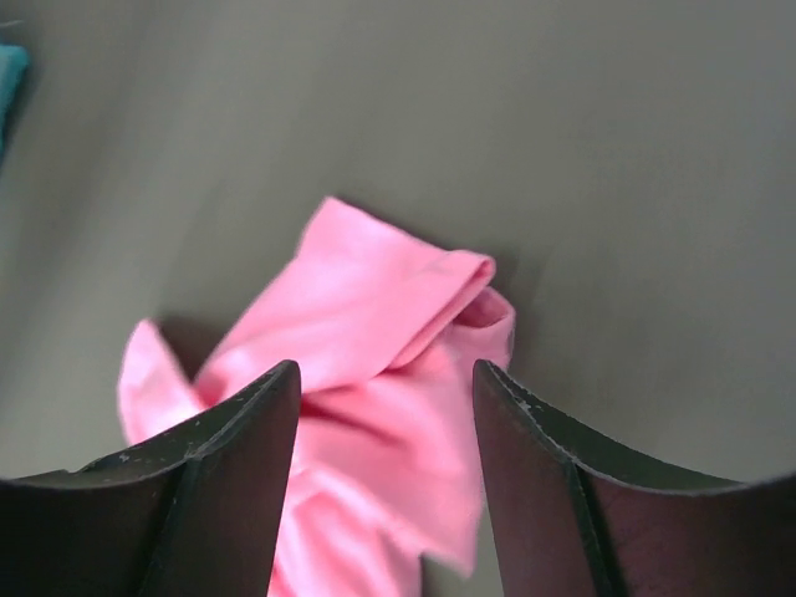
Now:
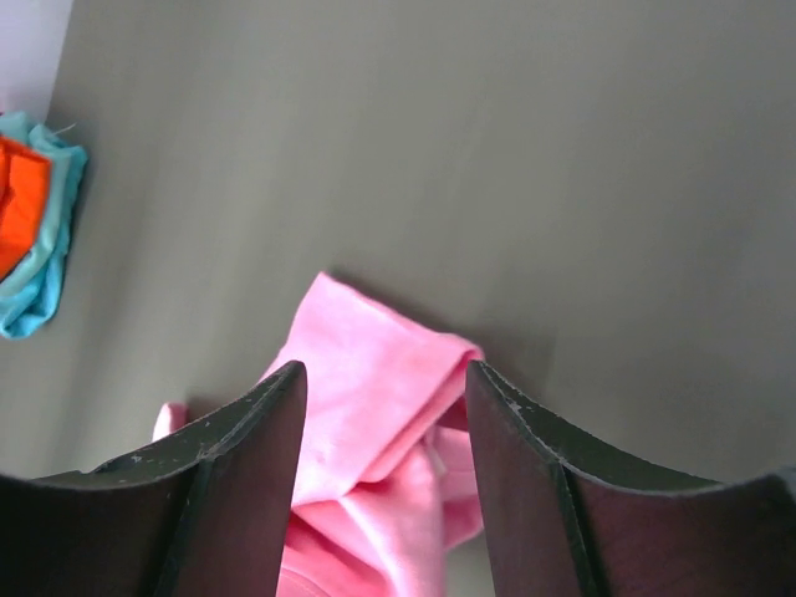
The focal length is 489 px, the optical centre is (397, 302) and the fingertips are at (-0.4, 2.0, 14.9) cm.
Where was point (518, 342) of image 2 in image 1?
[514, 262]
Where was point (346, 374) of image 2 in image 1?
[361, 283]
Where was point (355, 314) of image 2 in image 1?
[366, 232]
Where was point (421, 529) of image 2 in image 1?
[450, 398]
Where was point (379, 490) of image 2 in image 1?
[403, 372]
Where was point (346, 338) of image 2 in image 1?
[359, 253]
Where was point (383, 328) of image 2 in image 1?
[396, 245]
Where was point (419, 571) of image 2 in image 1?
[450, 432]
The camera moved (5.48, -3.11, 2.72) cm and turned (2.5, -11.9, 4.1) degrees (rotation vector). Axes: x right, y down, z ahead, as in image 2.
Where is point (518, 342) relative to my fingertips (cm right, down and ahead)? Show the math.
In image 1: (514, 262)
Lens distortion: small
Without the rotation = (514, 262) rotated by (-2.5, 11.9, -4.1) degrees = (625, 269)
Disparity in x = 625 - 518 = 107 px
Pixels from centre = 625 - 397 = 228 px
Depth = (focal length * move right - pixels from centre * move ahead) / disparity = (489 * 5.48 - 228 * 2.72) / 107 = (2679.72 - 620.16) / 107 = 2059.56 / 107 = 19.2 cm
Right of the camera = (x - centre x) * depth / focal length = (518 - 397) * 19.2 / 489 = 4.8 cm
Down from the camera = (y - centre y) * depth / focal length = (342 - 302) * 19.2 / 489 = 1.6 cm
From the fingertips = (right, down, depth) - fingertips = (4.8, 1.6, 19.2) - (-0.4, 2.0, 14.9) = (5.2, -0.4, 4.3) cm
Would the fingertips close on that exact spot? no
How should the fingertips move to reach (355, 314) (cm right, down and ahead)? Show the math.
In image 1: (366, 232)
Lens distortion: small
Without the rotation = (366, 232) rotated by (-2.5, 11.9, -4.1) degrees = (464, 252)
Disparity in x = 464 - 355 = 109 px
Pixels from centre = 464 - 397 = 67 px
Depth = (focal length * move right - pixels from centre * move ahead) / disparity = (489 * 5.48 - 67 * 2.72) / 109 = (2679.72 - 182.24) / 109 = 2497.48 / 109 = 22.9 cm
Right of the camera = (x - centre x) * depth / focal length = (355 - 397) * 22.9 / 489 = -2.0 cm
Down from the camera = (y - centre y) * depth / focal length = (314 - 302) * 22.9 / 489 = 0.6 cm
From the fingertips = (right, down, depth) - fingertips = (-2.0, 0.6, 22.9) - (-0.4, 2.0, 14.9) = (-1.6, -1.4, 8.0) cm
Would the fingertips close on that exact spot? no
